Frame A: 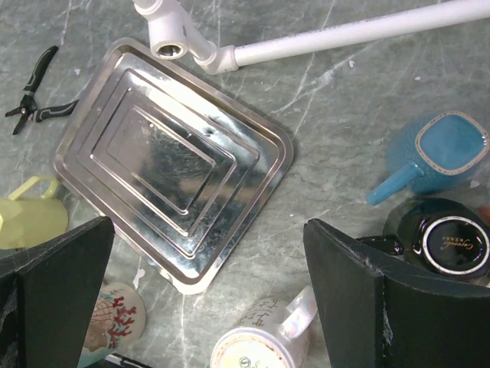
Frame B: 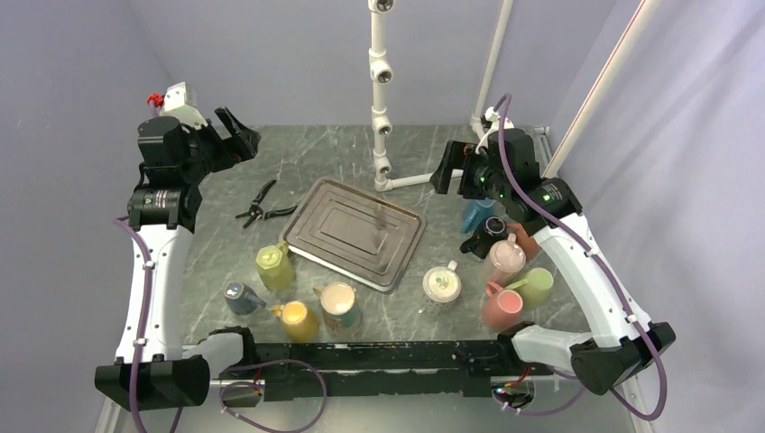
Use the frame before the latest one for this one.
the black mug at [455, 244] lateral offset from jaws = right by 19.9 centimetres
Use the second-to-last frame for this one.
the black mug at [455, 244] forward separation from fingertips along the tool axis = 5.4 centimetres
